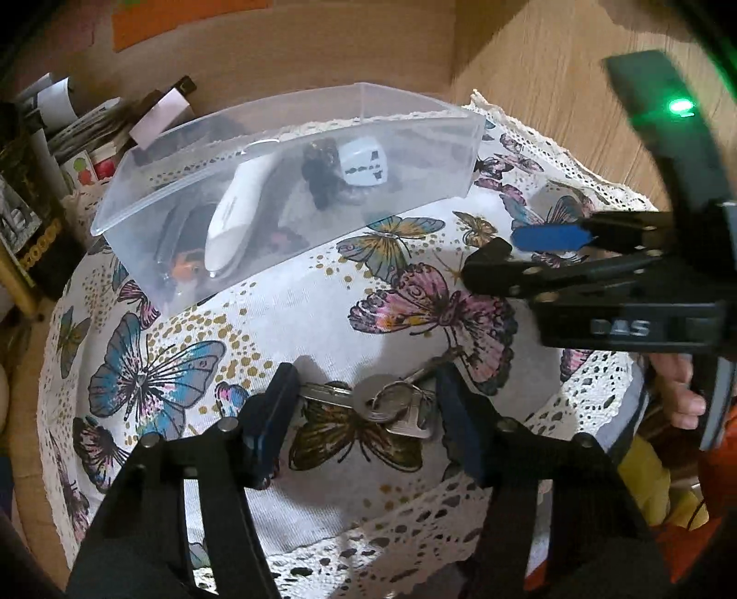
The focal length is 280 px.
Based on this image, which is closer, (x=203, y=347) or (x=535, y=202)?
(x=203, y=347)

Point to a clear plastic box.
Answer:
(295, 134)

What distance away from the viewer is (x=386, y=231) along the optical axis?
0.185 metres

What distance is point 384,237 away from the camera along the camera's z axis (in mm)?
180

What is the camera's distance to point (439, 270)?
0.166m

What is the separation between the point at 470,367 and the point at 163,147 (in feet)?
0.960

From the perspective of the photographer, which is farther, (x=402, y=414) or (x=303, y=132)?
(x=303, y=132)

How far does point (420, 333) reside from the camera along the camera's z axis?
13.9 cm

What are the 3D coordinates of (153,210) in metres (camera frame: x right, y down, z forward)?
(-0.093, -0.038, 0.092)

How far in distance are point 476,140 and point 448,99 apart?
0.344m

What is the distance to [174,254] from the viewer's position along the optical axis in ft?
0.377

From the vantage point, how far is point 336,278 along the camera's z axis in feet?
0.518

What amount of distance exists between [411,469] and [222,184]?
0.145m

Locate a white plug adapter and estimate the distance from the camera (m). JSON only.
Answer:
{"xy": [364, 167], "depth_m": 0.152}

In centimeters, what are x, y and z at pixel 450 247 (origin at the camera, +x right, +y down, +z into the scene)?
(5.4, -3.3, 17.9)

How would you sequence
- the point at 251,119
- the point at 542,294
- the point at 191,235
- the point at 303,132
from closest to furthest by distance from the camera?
1. the point at 542,294
2. the point at 191,235
3. the point at 251,119
4. the point at 303,132

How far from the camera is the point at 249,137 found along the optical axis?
0.246 metres

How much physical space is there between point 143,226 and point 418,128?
0.160 metres

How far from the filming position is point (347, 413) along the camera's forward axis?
0.367ft
